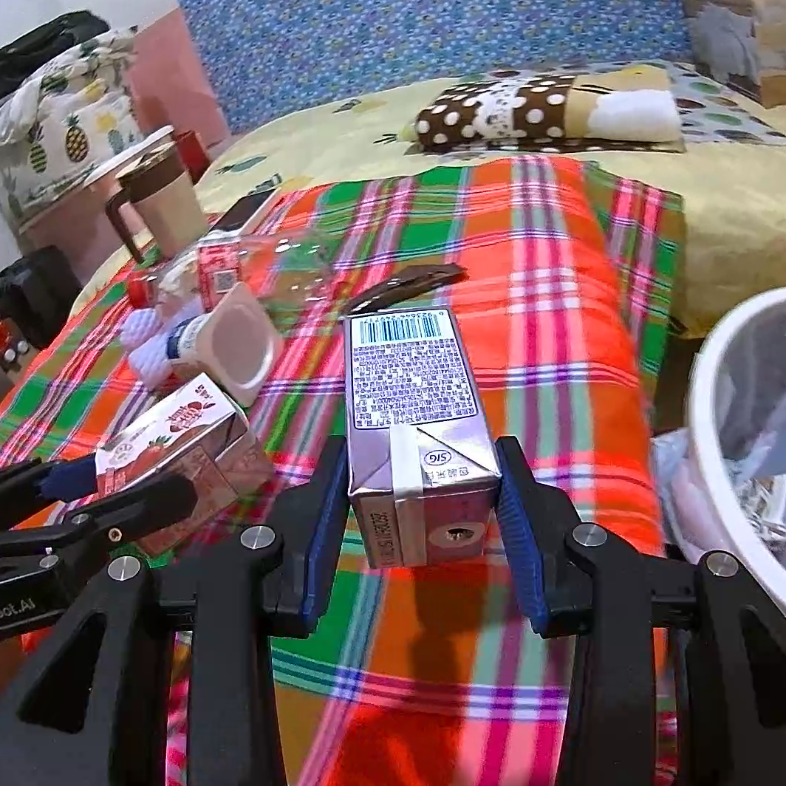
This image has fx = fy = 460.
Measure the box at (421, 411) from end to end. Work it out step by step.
Physical size ≈ 7.8 cm
Edges: (418, 309), (426, 564)
Apparent size = √((426 - 418)² + (564 - 309)²) = 255 px
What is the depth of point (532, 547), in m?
0.08
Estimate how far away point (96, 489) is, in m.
0.17
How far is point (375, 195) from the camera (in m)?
0.45
